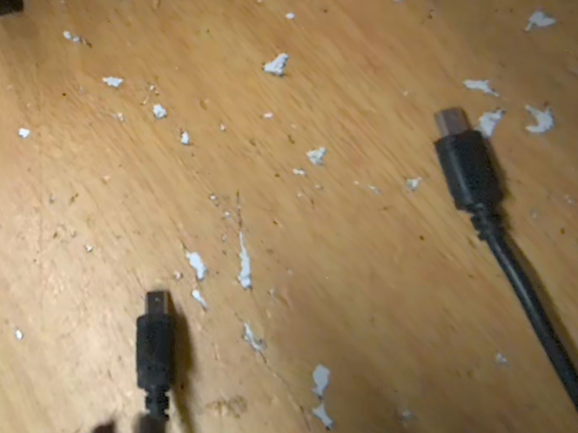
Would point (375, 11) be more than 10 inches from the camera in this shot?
no
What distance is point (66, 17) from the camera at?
7.4 inches
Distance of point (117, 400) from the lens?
6.8 inches
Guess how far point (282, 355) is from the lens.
6.8 inches
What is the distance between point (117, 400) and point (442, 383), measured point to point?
3.4 inches
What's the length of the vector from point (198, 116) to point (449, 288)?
3.1 inches
